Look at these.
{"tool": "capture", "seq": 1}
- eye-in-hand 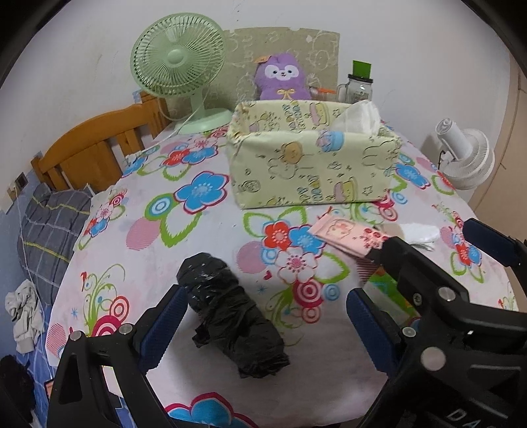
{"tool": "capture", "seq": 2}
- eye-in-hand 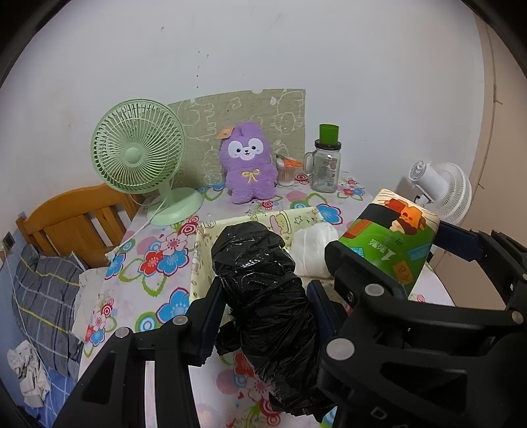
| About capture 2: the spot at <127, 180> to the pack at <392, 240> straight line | 456 millimeters |
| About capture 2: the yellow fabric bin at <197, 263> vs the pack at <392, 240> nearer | the pack |
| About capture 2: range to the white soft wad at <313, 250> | 255 millimeters |
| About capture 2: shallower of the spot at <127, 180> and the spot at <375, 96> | the spot at <127, 180> |
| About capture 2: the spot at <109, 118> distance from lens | 258 millimeters |
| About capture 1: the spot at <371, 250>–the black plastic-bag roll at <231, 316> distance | 139 millimeters |
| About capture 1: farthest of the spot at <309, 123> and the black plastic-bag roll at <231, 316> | the spot at <309, 123> |
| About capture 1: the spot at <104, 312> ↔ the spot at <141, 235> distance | 113 millimeters |
